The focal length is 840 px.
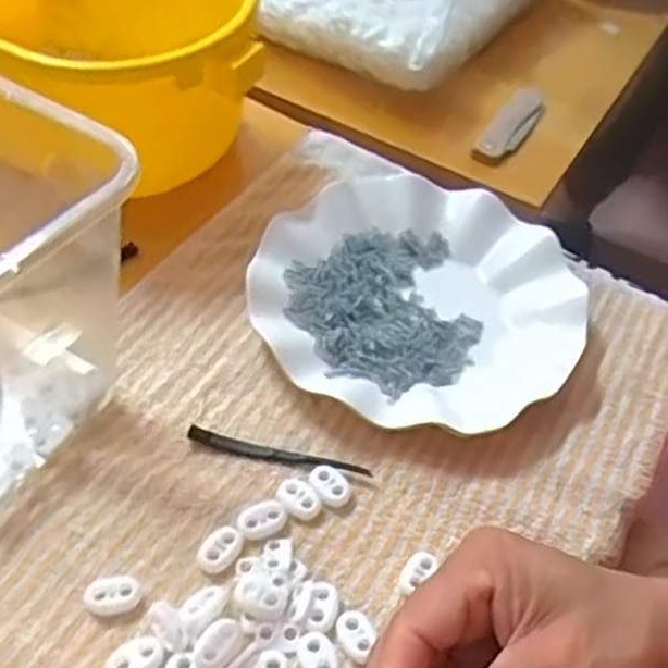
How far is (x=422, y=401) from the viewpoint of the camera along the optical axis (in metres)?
0.421

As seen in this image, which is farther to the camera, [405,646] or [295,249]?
[295,249]

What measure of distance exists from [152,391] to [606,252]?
110.4 centimetres

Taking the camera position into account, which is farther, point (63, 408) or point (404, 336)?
point (404, 336)

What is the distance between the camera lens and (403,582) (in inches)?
14.33

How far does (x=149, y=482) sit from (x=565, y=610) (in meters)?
0.200

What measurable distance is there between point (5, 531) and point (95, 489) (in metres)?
0.040

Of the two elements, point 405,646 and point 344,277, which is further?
point 344,277

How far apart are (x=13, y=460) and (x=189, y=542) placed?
85mm

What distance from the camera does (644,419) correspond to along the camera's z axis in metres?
0.437

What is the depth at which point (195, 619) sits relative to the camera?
1.123 ft

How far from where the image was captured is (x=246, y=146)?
0.590 metres

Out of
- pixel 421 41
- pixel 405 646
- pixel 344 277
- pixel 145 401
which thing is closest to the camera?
pixel 405 646

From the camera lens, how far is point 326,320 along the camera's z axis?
45.2cm

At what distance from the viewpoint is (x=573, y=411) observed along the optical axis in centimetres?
43.0

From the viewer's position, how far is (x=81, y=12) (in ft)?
1.977

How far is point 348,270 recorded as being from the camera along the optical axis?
0.481m

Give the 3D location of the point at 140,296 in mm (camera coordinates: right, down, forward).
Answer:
(-104, -20, 469)

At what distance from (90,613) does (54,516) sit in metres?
0.051

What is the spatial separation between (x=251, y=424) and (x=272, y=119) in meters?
0.270

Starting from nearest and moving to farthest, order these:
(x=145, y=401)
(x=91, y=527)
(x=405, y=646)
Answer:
(x=405, y=646) → (x=91, y=527) → (x=145, y=401)

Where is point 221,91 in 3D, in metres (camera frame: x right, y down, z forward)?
(-0.062, -0.135, 0.485)

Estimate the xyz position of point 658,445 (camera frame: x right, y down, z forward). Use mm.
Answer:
(173, 60, 431)
